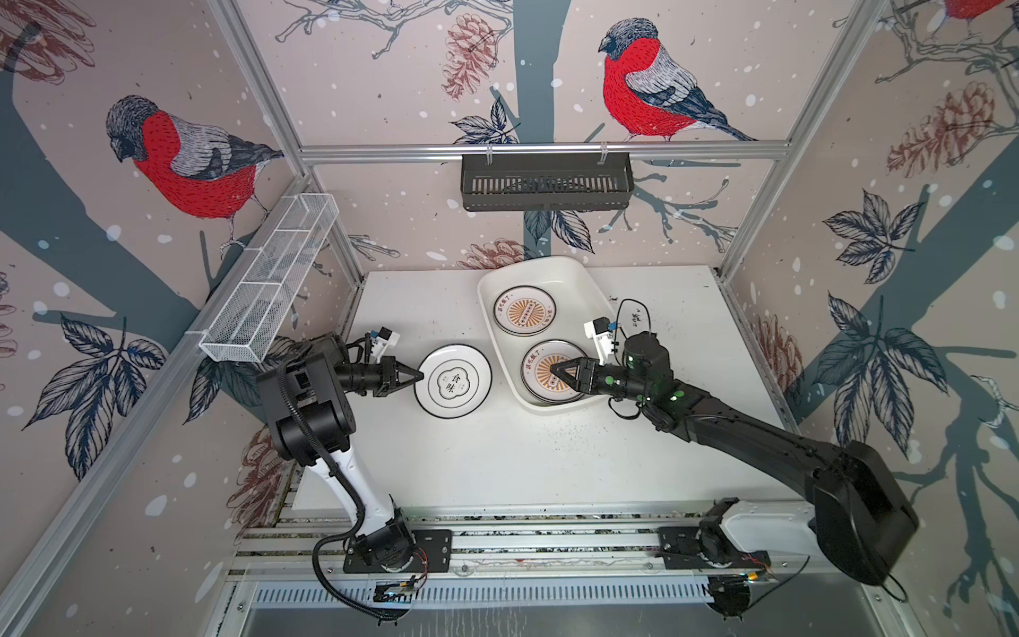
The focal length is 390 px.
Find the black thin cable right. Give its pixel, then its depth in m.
(794, 577), 0.713 m
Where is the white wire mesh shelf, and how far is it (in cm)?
(241, 331), 70.9 cm
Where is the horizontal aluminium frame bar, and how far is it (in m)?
(747, 151), 0.941 m
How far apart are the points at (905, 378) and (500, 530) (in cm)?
78.8
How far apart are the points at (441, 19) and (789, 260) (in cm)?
96.1
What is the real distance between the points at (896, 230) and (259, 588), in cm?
131.8
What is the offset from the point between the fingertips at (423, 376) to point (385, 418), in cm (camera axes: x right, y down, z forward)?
-8.0, 9.3, -2.0
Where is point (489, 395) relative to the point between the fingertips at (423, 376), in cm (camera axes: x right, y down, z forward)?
15.7, 3.6, -4.0
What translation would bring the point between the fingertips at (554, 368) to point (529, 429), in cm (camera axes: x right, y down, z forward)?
-4.8, 16.4, 12.4
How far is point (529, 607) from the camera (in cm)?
69.4
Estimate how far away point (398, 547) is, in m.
0.69
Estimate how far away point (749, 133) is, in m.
0.94
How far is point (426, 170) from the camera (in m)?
1.01
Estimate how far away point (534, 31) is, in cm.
79.2
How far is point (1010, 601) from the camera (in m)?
0.54
